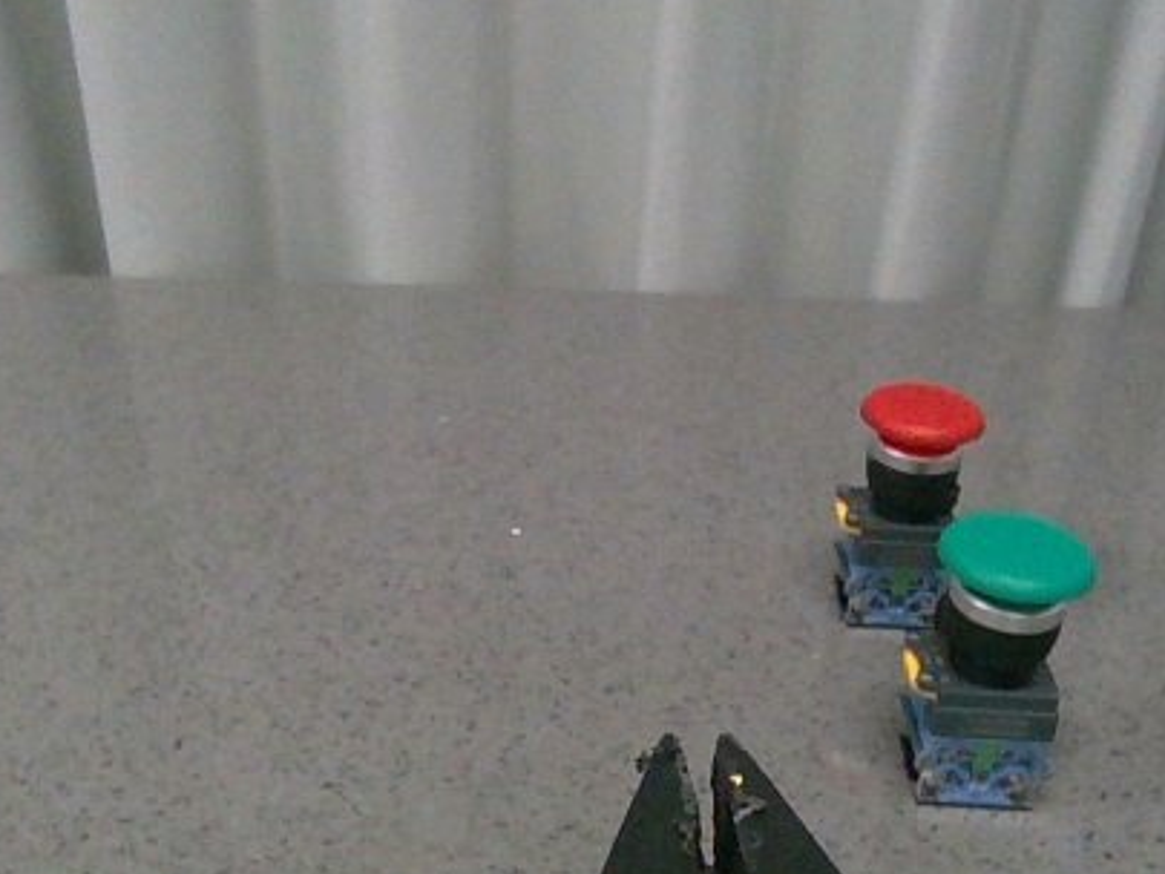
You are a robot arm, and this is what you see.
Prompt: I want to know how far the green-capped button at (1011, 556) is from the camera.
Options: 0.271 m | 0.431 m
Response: 0.271 m

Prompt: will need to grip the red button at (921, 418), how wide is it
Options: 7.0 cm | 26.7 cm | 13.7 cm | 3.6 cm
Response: 3.6 cm

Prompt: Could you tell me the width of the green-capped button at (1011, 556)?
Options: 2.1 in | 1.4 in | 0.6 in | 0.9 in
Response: 1.4 in

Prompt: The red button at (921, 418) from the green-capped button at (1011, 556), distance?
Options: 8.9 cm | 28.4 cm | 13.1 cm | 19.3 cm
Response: 8.9 cm

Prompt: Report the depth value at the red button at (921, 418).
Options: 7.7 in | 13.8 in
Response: 13.8 in

